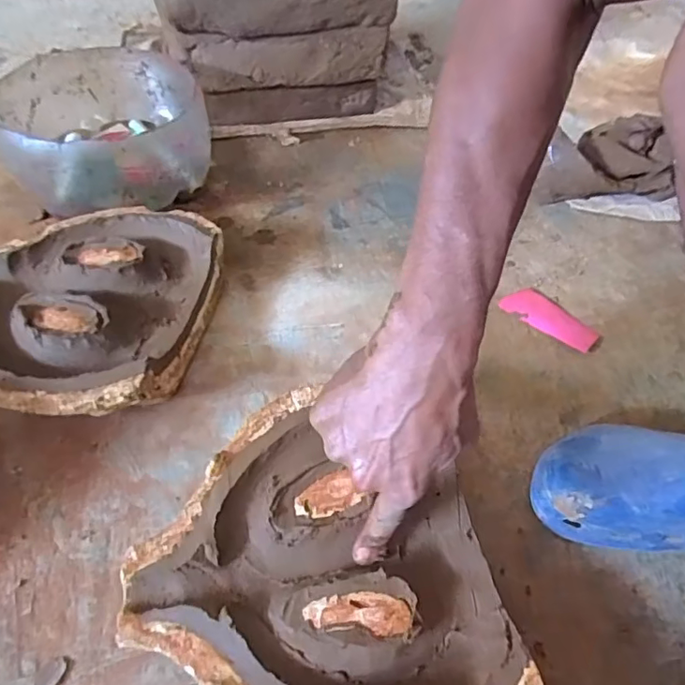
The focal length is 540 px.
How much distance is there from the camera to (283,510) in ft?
1.296

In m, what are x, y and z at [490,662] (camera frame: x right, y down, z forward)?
(0.096, 0.207, 0.336)

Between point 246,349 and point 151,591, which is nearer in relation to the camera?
point 151,591

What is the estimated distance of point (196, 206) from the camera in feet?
2.356

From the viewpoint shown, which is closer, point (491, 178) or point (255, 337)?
point (491, 178)

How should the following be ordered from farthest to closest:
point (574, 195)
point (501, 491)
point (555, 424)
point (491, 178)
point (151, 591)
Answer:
1. point (574, 195)
2. point (555, 424)
3. point (501, 491)
4. point (151, 591)
5. point (491, 178)

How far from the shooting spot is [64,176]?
1.967 ft

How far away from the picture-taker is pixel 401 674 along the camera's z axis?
343 mm

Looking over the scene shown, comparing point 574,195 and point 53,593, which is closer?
point 53,593

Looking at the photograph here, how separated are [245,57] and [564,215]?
0.473m

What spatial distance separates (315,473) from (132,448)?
0.613ft

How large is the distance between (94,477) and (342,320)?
291mm

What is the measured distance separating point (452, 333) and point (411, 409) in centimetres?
4.9

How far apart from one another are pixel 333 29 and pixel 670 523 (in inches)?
27.68

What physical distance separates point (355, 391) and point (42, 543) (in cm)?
30.4

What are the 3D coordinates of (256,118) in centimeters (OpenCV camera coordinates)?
(-12.7, -32.8, 83.2)

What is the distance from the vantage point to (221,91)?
0.791 metres

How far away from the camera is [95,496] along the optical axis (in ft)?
1.516

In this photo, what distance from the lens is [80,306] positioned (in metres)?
0.519

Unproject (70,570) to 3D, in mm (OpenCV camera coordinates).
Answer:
(-215, 181, 419)

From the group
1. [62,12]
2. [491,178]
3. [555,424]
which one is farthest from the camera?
[62,12]

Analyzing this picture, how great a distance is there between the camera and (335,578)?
367 millimetres

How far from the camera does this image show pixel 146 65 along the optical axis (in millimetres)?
732
